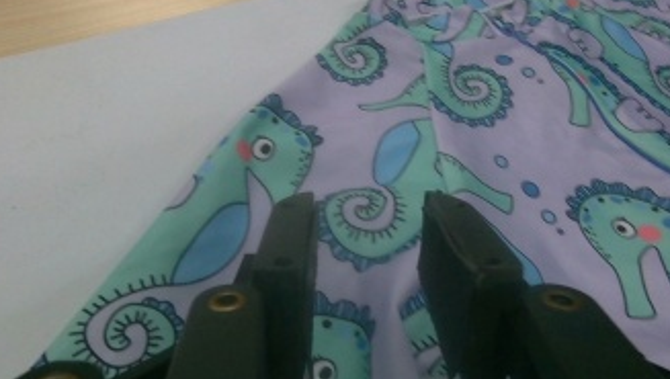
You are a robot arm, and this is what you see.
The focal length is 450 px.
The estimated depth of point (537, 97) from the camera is 8 inches.
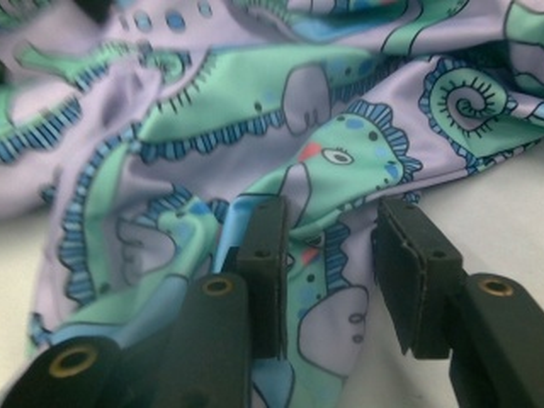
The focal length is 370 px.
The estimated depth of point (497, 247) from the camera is 4 inches.
